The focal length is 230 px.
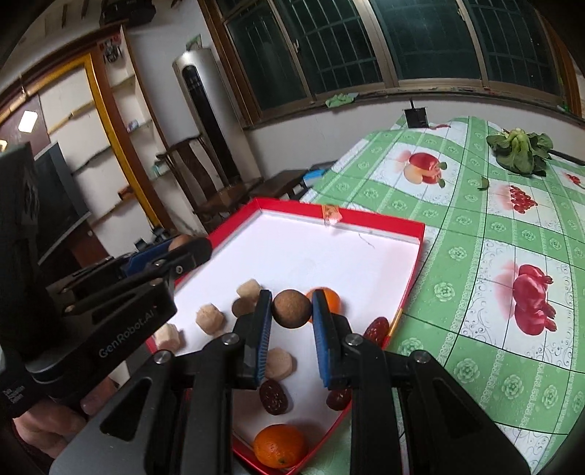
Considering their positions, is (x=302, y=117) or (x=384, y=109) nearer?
(x=384, y=109)

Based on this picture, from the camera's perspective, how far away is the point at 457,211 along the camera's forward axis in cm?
24.4

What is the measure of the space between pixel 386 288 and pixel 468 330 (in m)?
0.09

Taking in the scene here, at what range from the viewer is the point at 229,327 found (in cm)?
20.6

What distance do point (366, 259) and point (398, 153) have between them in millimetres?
248

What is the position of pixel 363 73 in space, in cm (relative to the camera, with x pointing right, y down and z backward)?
(51.0, -116.1, -118.3)

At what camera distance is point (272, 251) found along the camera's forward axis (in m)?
0.29

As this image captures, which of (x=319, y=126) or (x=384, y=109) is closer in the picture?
(x=384, y=109)

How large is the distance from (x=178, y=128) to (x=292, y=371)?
6.535 ft

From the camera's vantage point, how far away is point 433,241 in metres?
0.22

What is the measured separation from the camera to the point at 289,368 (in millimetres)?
150

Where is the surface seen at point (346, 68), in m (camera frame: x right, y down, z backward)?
(0.406, -1.238, -1.226)

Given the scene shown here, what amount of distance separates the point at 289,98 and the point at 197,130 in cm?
82.2

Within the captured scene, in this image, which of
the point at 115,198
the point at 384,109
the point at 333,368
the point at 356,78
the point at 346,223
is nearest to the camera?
the point at 333,368

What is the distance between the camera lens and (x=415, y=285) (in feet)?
0.62

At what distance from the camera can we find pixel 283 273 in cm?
24.8

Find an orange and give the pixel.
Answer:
[329, 298]

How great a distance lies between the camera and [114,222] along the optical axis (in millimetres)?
1440
